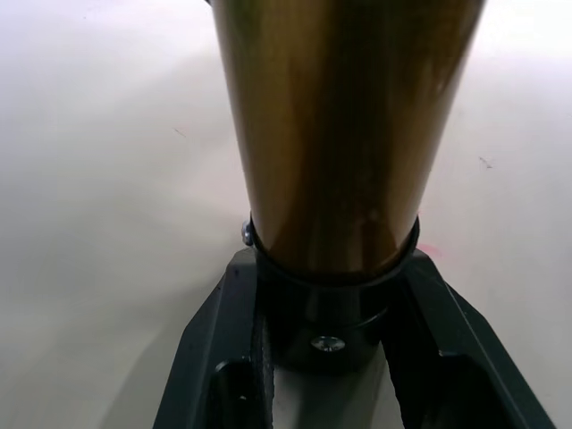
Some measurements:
**What's the range from the camera to the point at <285, 351>, in centimeters?**
About 7.9 centimeters

**Estimate how far from the lens the point at <110, 397> is. In centimeters, please.**
About 8.1 centimeters

**Depth of the point at <290, 343> from the viewer, in centimeters?**
About 7.7 centimeters

**Could you tell me how far apart the point at <290, 343> and the point at <285, 351> really are, in centimeters?**
About 0.4 centimeters

**depth from camera for the point at <273, 353>
In centimeters, please.**
About 8.0 centimeters

**what is distance of the point at <481, 334> to the camera
In centimeters, please.**
About 6.1 centimeters

**Where along the depth axis is the point at <401, 407>, counting from the camera, in centimeters?**
About 7.1 centimeters

**i need the depth for the point at <430, 265>
In centimeters, please.**
About 7.3 centimeters

